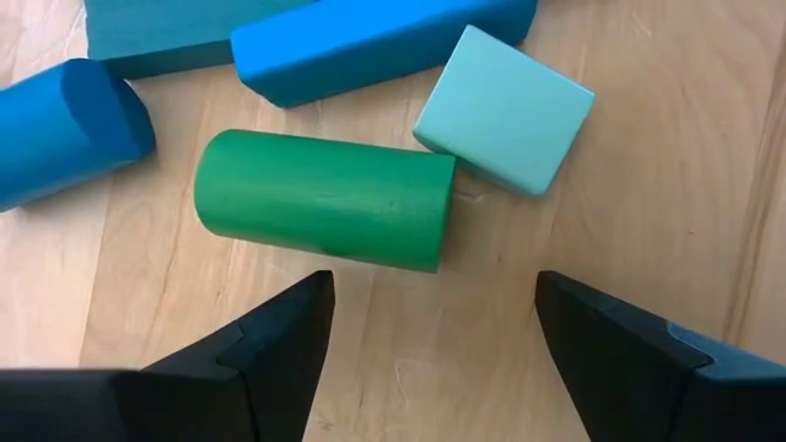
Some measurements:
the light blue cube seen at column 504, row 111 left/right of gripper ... right
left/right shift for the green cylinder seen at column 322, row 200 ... left 0.03 metres
